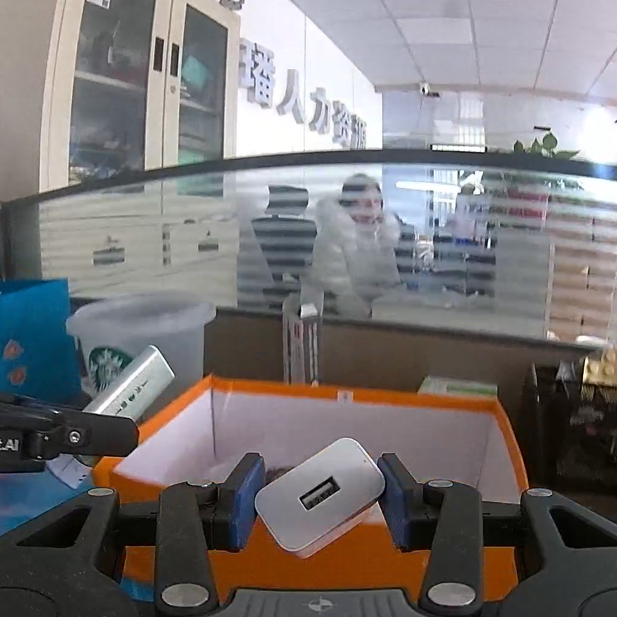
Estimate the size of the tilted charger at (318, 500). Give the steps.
Actual span: about 3.6 cm
Endpoints: (270, 531), (375, 464)
Apparent span = sqrt((375 - 270)^2 + (531 - 464)^2) = 125 px
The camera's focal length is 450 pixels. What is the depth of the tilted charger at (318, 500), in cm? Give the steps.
Distance = focal length * actual span / apparent span = 450 * 3.6 / 125 = 13.0 cm
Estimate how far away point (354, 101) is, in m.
3.755
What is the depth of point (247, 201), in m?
0.599
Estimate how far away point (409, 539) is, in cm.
9.6
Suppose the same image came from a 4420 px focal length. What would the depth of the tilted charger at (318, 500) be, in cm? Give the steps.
Distance = focal length * actual span / apparent span = 4420 * 3.6 / 125 = 127.3 cm
